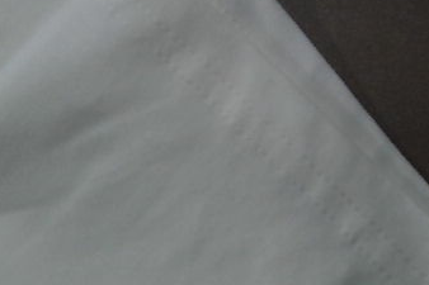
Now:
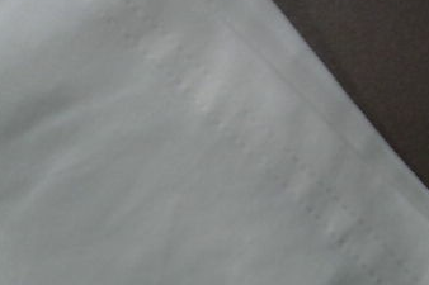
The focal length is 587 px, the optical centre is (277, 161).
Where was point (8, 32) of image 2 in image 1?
[51, 50]
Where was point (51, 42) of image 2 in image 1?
[90, 59]
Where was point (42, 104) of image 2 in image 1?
[82, 116]
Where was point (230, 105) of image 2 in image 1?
[254, 117]
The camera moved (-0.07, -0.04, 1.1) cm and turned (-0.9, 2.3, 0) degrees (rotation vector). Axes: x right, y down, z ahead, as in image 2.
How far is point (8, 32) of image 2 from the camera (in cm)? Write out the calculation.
In image 1: (51, 50)
Lens distortion: small
Corrected for the turn = (51, 50) rotated by (0.9, -2.3, 0) degrees = (23, 38)
Shift in x = 23 - 8 = 15 px
Pixels from centre = 23 - 277 = -254 px
Depth = (focal length × move right - pixels from centre × move ahead) / shift = (587 × (-0.07) - (-254) × 1.1) / 15 = (-41.09 - (-279.4)) / 15 = 238.31 / 15 = 15.9 cm
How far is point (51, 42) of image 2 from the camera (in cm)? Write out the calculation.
In image 1: (90, 59)
Lens distortion: small
Corrected for the turn = (90, 59) rotated by (0.9, -2.3, 0) degrees = (63, 48)
Shift in x = 63 - 51 = 12 px
Pixels from centre = 63 - 277 = -214 px
Depth = (focal length × move right - pixels from centre × move ahead) / shift = (587 × (-0.07) - (-214) × 1.1) / 12 = (-41.09 - (-235.4)) / 12 = 194.31 / 12 = 16.2 cm
